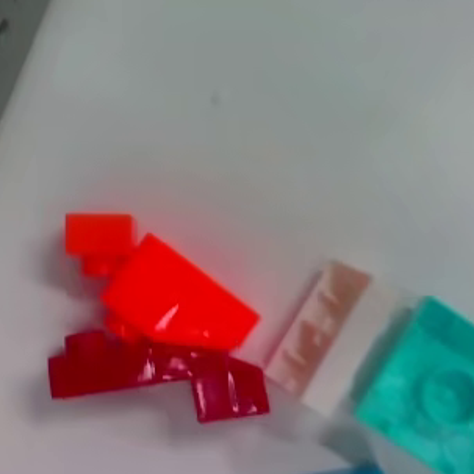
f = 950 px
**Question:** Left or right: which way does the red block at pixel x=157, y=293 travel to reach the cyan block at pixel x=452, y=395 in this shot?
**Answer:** right

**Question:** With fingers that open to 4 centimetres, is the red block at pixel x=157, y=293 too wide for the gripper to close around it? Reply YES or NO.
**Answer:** NO

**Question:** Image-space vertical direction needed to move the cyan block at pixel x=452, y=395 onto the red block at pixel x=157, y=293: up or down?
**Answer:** up

